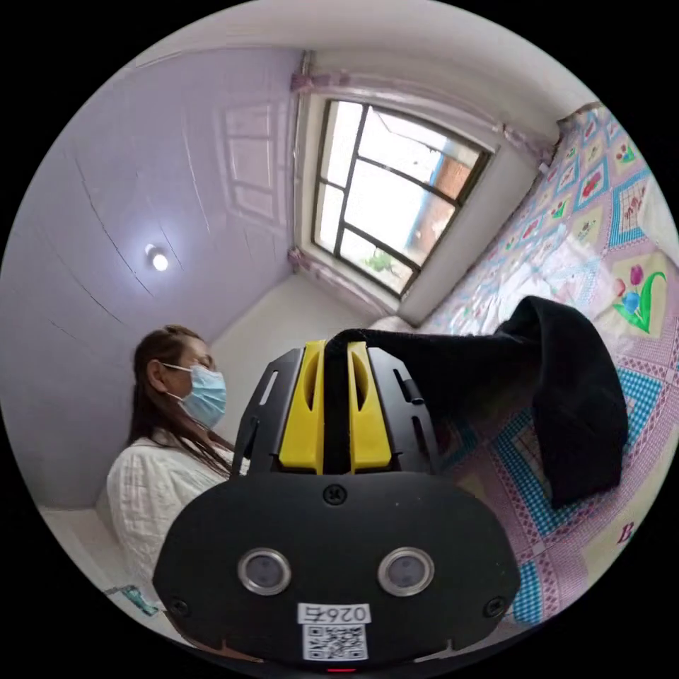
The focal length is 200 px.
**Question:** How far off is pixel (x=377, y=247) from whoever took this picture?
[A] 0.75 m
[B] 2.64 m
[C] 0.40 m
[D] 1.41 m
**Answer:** B

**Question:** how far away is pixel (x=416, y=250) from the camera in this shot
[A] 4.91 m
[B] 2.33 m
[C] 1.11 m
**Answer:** B

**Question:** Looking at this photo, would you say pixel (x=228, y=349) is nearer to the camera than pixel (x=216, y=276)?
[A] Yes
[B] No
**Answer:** B

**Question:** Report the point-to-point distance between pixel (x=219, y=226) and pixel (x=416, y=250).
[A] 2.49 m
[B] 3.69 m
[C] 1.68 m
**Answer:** A

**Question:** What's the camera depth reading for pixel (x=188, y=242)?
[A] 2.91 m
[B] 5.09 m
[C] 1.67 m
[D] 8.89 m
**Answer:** C

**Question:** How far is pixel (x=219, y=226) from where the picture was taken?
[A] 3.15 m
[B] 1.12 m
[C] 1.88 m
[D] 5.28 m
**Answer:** C

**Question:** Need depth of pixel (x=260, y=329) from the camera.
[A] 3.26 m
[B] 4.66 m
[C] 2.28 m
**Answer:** A

